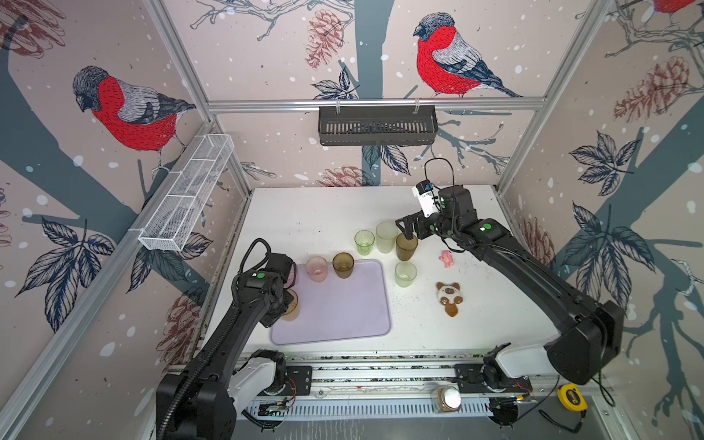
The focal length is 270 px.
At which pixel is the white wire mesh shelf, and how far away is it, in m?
(176, 211), 0.744 m
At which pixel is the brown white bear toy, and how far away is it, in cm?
(450, 295), 87.6 cm
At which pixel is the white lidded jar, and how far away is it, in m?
(449, 396), 0.624 m
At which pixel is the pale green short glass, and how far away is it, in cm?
(405, 272), 94.1 cm
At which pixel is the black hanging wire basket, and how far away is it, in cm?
(338, 125), 95.3 cm
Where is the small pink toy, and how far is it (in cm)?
(446, 256), 97.5 cm
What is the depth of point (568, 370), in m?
0.442
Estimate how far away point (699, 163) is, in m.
0.517
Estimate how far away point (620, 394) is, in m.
0.721
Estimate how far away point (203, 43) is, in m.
0.808
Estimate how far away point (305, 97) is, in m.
0.945
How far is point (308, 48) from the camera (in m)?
0.837
